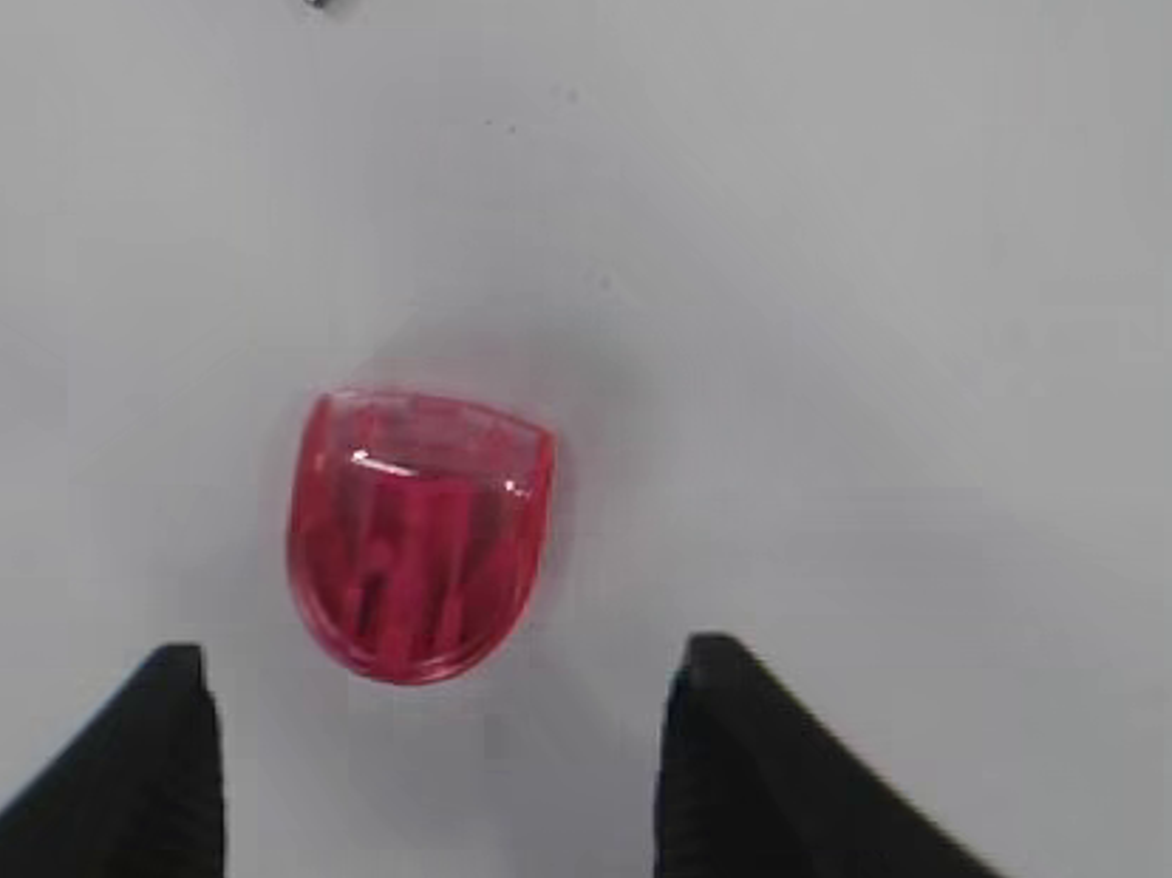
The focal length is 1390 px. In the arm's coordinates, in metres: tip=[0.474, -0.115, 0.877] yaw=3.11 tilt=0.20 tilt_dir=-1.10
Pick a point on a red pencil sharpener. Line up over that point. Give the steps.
Red pencil sharpener: at (417, 536)
Going straight down, the gripper lands at: (473, 427)
Error right in the image: about -0.008 m
Error up in the image: about -0.015 m
Image right, in the arm's axes = (cos(yaw), sin(yaw)) = (cos(3.11), sin(3.11)) = (-1.000, 0.032)
Image up, in the arm's axes = (-sin(yaw), cos(yaw)) = (-0.032, -1.000)
Move = error right * image right + error up * image up = -0.008 * (-1.000, 0.032) + (-0.015) * (-0.032, -1.000) = (0.008, 0.015) m
Target = tip + move = (0.474, -0.115) + (0.008, 0.015) = (0.482, -0.100) m
Distance to move = sqrt(0.008^2 + 0.015^2) = 0.017 m
Already lined up (within 0.02 m)? 0.017 < 0.02, so yes
